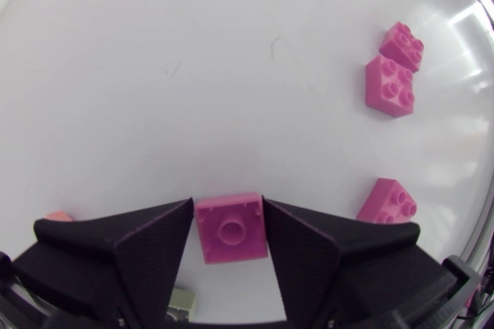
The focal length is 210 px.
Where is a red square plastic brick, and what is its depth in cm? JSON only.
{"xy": [230, 239], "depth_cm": 9.2}
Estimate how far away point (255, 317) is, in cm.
10.9
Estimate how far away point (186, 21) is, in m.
0.121
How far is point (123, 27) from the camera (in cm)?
12.5
